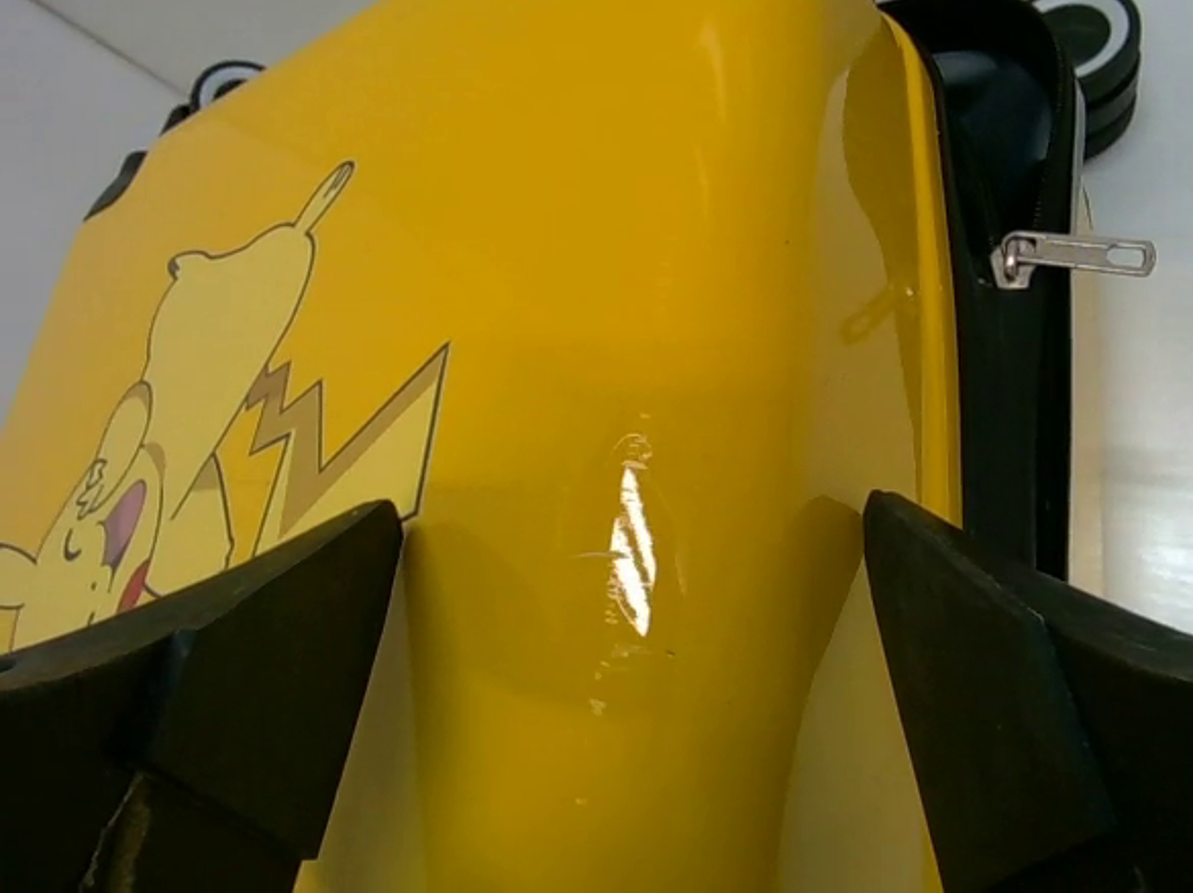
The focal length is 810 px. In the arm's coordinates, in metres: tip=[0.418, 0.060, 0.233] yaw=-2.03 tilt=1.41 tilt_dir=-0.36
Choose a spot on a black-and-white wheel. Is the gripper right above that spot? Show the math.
Black-and-white wheel: pixel (1092, 27)
Spot straight below the gripper: (628, 513)
Gap right in the image ≈ 0.116 m
Gap up in the image ≈ 0.241 m
Image right, in the arm's axes = (cos(yaw), sin(yaw)) = (cos(-2.03), sin(-2.03)) = (-0.443, -0.896)
Image up, in the arm's axes = (-sin(yaw), cos(yaw)) = (0.896, -0.443)
Move = gap right · image right + gap up · image up = 0.116 · (-0.443, -0.896) + 0.241 · (0.896, -0.443) = (0.165, -0.211) m
Goal = tip + move = (0.418, 0.060) + (0.165, -0.211) = (0.583, -0.151) m
Length of the move = √(0.165² + (-0.211)²) = 0.268 m
Lined up (within 0.02 m)? 0.268 ≥ 0.02, so no
